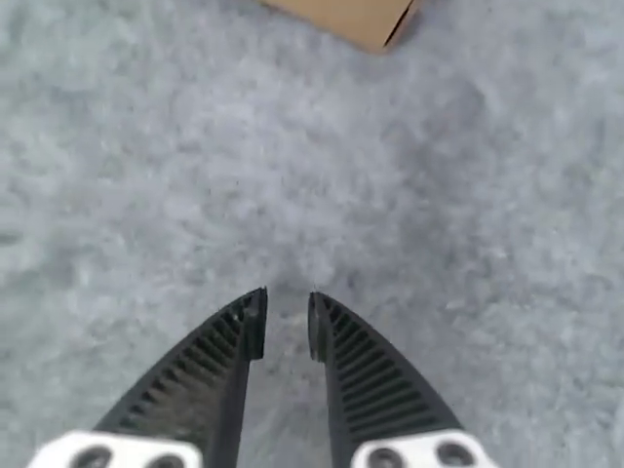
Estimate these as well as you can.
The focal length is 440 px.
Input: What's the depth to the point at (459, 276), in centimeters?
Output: The point at (459, 276) sits about 15.8 centimeters away.
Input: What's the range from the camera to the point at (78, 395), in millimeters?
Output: The point at (78, 395) sits about 130 millimeters away.
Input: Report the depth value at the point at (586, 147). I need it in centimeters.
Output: It's about 17.8 centimeters away.
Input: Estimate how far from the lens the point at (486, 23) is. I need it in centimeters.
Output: Roughly 18.0 centimeters.
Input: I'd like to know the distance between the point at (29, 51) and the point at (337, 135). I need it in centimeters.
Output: Best guess: 10.7 centimeters.
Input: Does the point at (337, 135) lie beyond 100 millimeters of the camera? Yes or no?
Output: Yes
